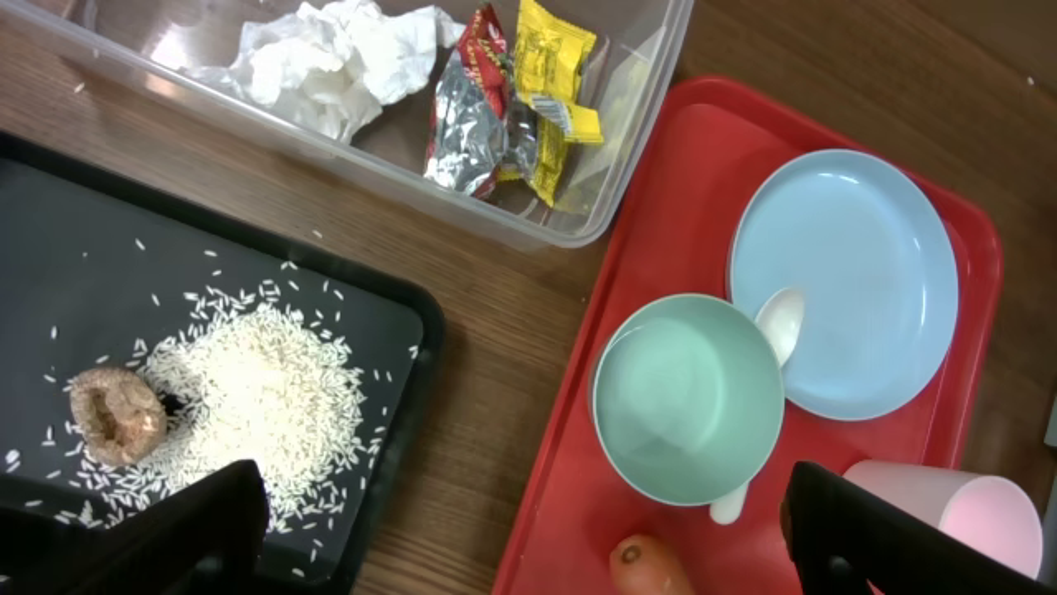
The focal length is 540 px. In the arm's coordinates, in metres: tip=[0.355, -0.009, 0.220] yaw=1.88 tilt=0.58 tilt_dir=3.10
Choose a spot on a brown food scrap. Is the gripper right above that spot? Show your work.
Brown food scrap: pixel (119, 412)
Going straight down, the gripper lands at: (443, 387)
Offset right in the image ≈ -0.160 m
Offset up in the image ≈ -0.009 m
Image right, in the arm's axes = (cos(yaw), sin(yaw)) = (cos(1.88), sin(1.88)) = (-0.304, 0.953)
Image up, in the arm's axes = (-sin(yaw), cos(yaw)) = (-0.953, -0.304)
Move = offset right × image right + offset up × image up = -0.160 × (-0.304, 0.953) + (-0.009) × (-0.953, -0.304) = (0.057, -0.150) m
New position = tip + move = (0.355, -0.009) + (0.057, -0.150) = (0.412, -0.159) m
Distance to move = √(0.057² + (-0.150)²) = 0.160 m
Lined up (within 0.02 m)? 0.160 ≥ 0.02, so no
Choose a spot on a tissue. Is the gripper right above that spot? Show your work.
Tissue: pixel (336, 60)
Going straight down, the gripper lands at: (443, 387)
Offset right in the image ≈ -0.061 m
Offset up in the image ≈ 0.165 m
Image right, in the arm's axes = (cos(yaw), sin(yaw)) = (cos(1.88), sin(1.88)) = (-0.304, 0.953)
Image up, in the arm's axes = (-sin(yaw), cos(yaw)) = (-0.953, -0.304)
Move = offset right × image right + offset up × image up = -0.061 × (-0.304, 0.953) + 0.165 × (-0.953, -0.304) = (-0.139, -0.108) m
New position = tip + move = (0.355, -0.009) + (-0.139, -0.108) = (0.216, -0.117) m
Distance to move = √((-0.139)² + (-0.108)²) = 0.176 m
Lined up (within 0.02 m)? 0.176 ≥ 0.02, so no
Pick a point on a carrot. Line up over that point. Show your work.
Carrot: pixel (651, 559)
Going straight down, the gripper lands at: (443, 387)
Offset right in the image ≈ 0.118 m
Offset up in the image ≈ -0.098 m
Image right, in the arm's axes = (cos(yaw), sin(yaw)) = (cos(1.88), sin(1.88)) = (-0.304, 0.953)
Image up, in the arm's axes = (-sin(yaw), cos(yaw)) = (-0.953, -0.304)
Move = offset right × image right + offset up × image up = 0.118 × (-0.304, 0.953) + (-0.098) × (-0.953, -0.304) = (0.058, 0.142) m
New position = tip + move = (0.355, -0.009) + (0.058, 0.142) = (0.413, 0.133) m
Distance to move = √(0.058² + 0.142²) = 0.153 m
Already lined up (within 0.02 m)? 0.153 ≥ 0.02, so no
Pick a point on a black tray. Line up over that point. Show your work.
Black tray: pixel (83, 280)
Going straight down, the gripper lands at: (443, 387)
Offset right in the image ≈ -0.191 m
Offset up in the image ≈ 0.058 m
Image right, in the arm's axes = (cos(yaw), sin(yaw)) = (cos(1.88), sin(1.88)) = (-0.304, 0.953)
Image up, in the arm's axes = (-sin(yaw), cos(yaw)) = (-0.953, -0.304)
Move = offset right × image right + offset up × image up = -0.191 × (-0.304, 0.953) + 0.058 × (-0.953, -0.304) = (0.003, -0.200) m
New position = tip + move = (0.355, -0.009) + (0.003, -0.200) = (0.358, -0.209) m
Distance to move = √(0.003² + (-0.200)²) = 0.200 m
Already lined up (within 0.02 m)? 0.200 ≥ 0.02, so no
